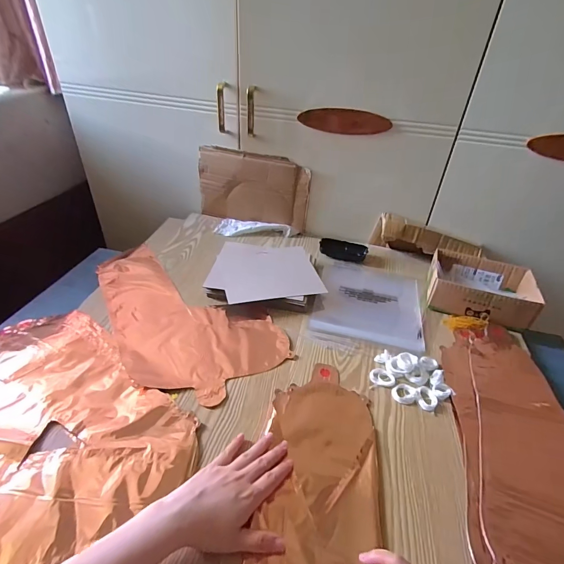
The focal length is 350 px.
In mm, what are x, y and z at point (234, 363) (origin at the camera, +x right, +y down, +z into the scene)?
(-75, 130, 556)

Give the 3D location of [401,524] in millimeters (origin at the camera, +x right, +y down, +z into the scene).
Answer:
(134, 271, 391)

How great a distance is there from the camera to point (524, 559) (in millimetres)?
368

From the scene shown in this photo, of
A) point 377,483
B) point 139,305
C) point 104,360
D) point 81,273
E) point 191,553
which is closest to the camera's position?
point 191,553

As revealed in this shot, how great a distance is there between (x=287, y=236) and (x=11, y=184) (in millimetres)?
846

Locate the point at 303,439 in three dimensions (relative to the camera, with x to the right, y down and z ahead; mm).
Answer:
(28, 207, 459)

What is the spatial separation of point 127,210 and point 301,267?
31.42 inches

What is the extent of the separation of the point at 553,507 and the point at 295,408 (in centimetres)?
33.2

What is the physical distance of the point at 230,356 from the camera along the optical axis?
1.864 feet

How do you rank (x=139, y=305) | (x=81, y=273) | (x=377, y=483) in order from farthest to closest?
(x=81, y=273) → (x=139, y=305) → (x=377, y=483)

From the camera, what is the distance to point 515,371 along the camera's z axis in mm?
568

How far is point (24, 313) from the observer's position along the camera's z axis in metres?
0.65

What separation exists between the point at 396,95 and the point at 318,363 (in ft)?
1.83

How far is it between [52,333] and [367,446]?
0.53m

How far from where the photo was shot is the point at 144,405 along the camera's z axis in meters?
0.48

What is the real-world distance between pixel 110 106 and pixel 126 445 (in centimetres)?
103.1

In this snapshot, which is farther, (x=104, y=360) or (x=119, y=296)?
(x=119, y=296)

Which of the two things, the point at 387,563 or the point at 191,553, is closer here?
the point at 387,563

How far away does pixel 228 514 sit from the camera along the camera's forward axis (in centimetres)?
35.4

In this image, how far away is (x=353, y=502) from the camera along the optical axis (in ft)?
1.32

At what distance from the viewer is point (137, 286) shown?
0.70 meters

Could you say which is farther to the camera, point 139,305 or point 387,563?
point 139,305

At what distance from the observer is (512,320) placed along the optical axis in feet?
2.11
